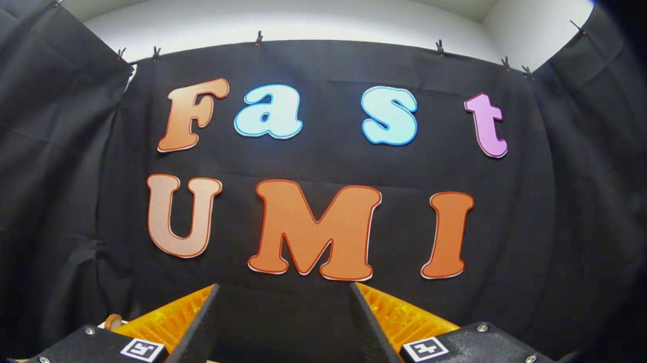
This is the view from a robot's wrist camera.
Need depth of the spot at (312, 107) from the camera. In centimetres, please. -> About 74.6 centimetres.
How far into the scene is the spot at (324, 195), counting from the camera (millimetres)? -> About 707 millimetres.
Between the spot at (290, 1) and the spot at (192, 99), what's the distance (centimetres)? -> About 83.1 centimetres.
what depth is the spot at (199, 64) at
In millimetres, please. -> About 788 millimetres.
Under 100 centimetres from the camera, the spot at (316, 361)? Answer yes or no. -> Yes.
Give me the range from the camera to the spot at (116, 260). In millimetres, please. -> About 691 millimetres.
